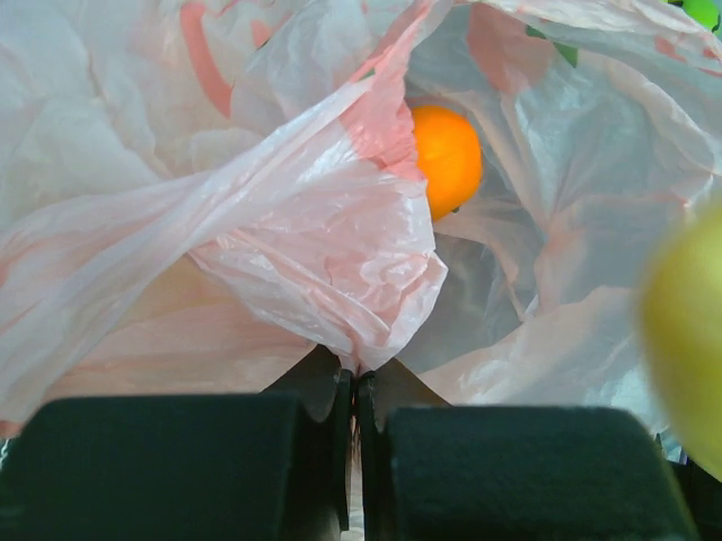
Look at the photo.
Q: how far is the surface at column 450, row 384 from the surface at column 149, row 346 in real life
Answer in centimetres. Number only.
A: 13.2
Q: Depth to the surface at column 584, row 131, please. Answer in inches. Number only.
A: 10.1
